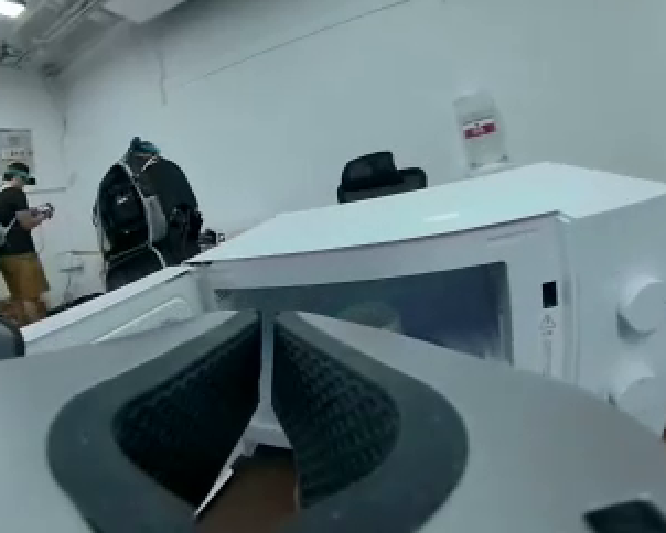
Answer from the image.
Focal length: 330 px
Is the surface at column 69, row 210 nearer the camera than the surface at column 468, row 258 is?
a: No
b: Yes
a: No

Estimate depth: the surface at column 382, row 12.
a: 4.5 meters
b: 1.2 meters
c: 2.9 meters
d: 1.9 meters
d: 1.9 meters

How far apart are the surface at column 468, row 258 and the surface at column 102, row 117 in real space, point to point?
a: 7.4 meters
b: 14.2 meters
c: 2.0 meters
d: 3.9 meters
d: 3.9 meters

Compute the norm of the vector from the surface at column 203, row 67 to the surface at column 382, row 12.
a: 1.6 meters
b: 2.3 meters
a: 1.6 meters

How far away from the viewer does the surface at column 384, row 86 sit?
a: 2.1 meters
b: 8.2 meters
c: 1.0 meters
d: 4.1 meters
a: 2.1 meters

